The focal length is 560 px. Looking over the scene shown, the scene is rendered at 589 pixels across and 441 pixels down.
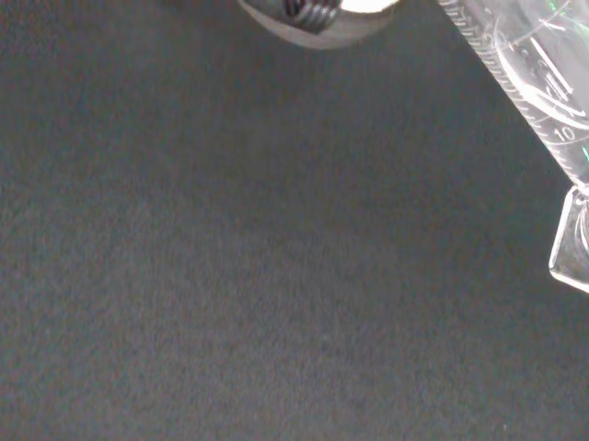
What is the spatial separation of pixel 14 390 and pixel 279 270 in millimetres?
139

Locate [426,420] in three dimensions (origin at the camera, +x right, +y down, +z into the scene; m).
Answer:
(0.057, 0.089, 0.252)

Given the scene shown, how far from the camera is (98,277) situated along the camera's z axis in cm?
26.1

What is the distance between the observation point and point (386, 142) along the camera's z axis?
0.25 meters

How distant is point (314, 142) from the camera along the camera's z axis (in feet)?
0.82

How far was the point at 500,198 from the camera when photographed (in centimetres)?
24.3

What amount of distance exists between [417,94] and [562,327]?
0.389 ft

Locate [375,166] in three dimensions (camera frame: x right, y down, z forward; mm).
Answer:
(34, -24, 247)

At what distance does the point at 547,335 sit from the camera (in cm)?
24.5

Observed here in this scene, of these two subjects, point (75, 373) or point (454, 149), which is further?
point (75, 373)

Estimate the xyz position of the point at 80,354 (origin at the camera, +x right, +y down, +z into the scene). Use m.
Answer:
(-0.101, 0.062, 0.264)

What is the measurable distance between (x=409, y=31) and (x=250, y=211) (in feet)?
0.34

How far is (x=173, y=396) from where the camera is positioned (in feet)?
0.86

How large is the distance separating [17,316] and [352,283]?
0.16 meters

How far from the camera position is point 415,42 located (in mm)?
242

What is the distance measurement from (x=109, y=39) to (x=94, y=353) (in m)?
0.14

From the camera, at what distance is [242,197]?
25.3 cm

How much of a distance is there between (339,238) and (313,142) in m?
0.04

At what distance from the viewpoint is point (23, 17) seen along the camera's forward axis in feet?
0.84
